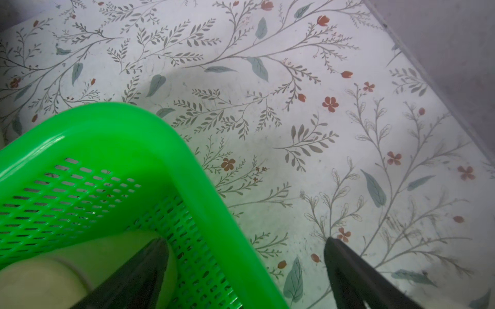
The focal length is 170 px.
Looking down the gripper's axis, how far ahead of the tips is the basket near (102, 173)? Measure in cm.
4.3 cm along the approach axis.
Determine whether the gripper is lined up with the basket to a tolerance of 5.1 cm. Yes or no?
No.
